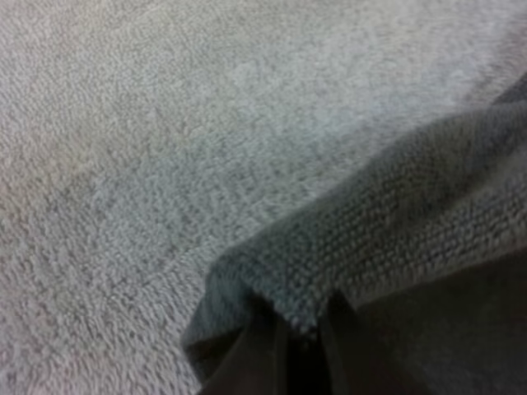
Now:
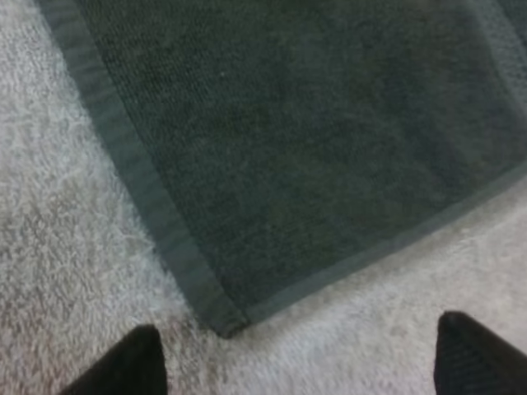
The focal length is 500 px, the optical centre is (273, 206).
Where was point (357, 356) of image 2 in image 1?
out of view
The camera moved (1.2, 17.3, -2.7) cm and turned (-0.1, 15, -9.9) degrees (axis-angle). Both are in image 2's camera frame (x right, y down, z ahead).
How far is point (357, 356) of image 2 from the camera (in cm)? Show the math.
Same point in image 1: out of view, so can't triangulate
Estimated depth ≈ 23.2 cm
